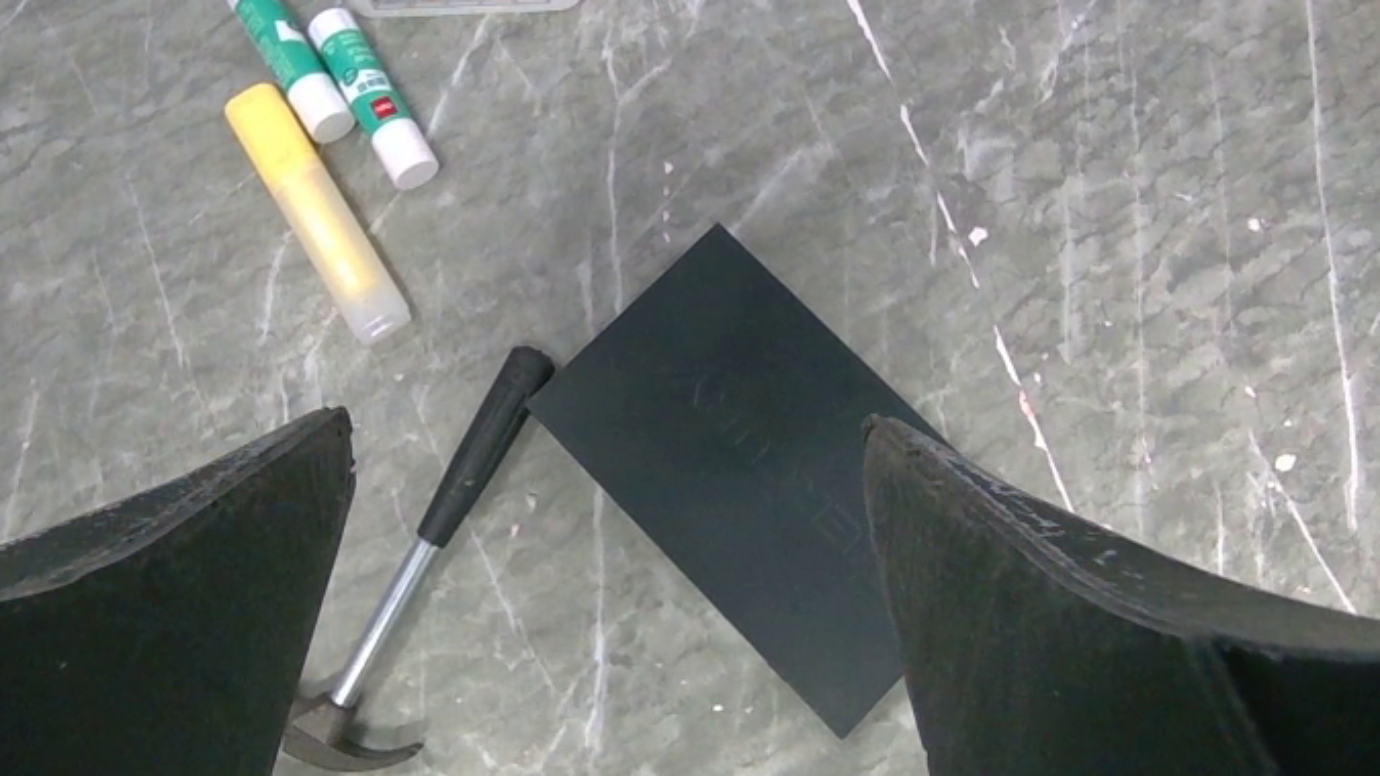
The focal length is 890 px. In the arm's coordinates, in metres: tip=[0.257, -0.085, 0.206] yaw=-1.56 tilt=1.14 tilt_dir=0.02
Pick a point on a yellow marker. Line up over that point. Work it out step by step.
Yellow marker: pixel (265, 127)
Where the gripper would land: (630, 497)
Gap right in the picture ≈ -0.149 m
Gap up in the picture ≈ 0.146 m
Picture right, in the arm's axes = (cos(yaw), sin(yaw)) = (cos(-1.56), sin(-1.56)) = (0.011, -1.000)
Picture up, in the arm's axes = (-sin(yaw), cos(yaw)) = (1.000, 0.011)
Move = gap right * picture right + gap up * picture up = -0.149 * (0.011, -1.000) + 0.146 * (1.000, 0.011) = (0.144, 0.151) m
Target = tip + move = (0.257, -0.085) + (0.144, 0.151) = (0.401, 0.066) m
Length of the move = sqrt(0.144^2 + 0.151^2) = 0.209 m
Lined up already (within 0.02 m)? 0.209 >= 0.02, so no
